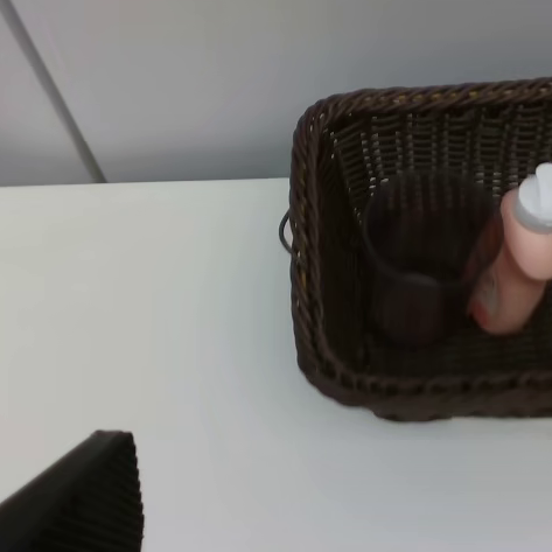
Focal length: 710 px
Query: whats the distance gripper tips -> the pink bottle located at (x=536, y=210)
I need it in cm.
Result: 24.0
